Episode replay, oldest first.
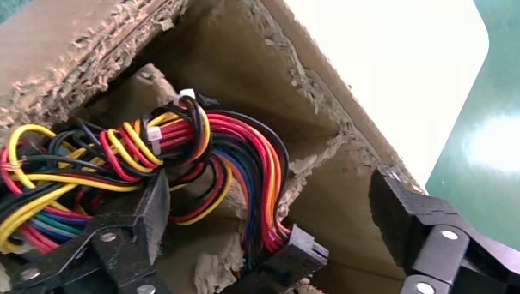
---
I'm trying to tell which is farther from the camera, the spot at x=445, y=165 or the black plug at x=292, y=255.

spot at x=445, y=165

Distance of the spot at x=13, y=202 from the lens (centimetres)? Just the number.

11.9

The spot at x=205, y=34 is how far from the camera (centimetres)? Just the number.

20.6

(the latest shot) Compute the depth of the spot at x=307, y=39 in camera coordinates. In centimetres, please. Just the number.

18.5

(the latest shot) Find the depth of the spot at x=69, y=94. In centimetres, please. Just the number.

13.0

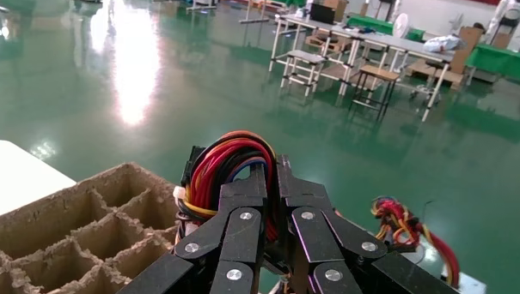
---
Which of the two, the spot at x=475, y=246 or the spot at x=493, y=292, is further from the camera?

spot at x=475, y=246

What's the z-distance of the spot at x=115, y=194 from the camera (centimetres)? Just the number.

71.2

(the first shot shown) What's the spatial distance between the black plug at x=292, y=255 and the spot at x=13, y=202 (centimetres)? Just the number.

11.3

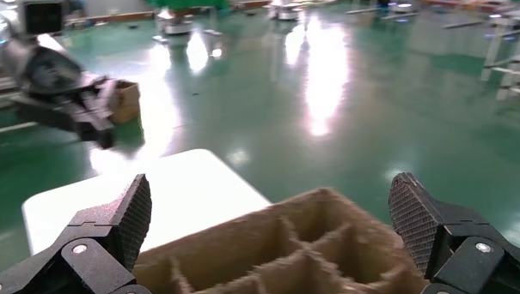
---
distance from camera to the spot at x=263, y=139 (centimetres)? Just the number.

312.6

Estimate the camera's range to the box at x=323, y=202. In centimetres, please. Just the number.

61.8

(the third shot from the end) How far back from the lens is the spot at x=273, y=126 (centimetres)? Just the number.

23.3

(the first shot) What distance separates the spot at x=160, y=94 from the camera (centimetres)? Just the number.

17.1

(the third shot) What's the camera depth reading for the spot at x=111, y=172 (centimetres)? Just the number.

260.8

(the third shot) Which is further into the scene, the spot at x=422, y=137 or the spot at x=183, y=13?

spot at x=183, y=13

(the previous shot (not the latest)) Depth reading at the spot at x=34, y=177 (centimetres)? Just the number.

104.7

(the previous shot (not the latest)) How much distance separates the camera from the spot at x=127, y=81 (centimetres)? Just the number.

394.9

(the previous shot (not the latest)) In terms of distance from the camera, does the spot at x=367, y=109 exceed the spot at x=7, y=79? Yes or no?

yes

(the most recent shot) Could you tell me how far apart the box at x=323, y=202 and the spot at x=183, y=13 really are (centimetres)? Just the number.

665.6

